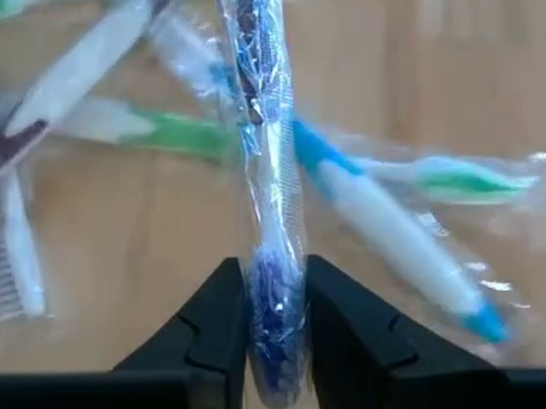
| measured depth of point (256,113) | 0.112 meters |
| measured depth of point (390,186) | 0.147 meters |
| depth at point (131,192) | 0.151 meters |
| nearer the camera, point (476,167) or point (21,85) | Point (476,167) |
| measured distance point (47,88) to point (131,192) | 0.042 meters |
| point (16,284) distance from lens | 0.139 meters |
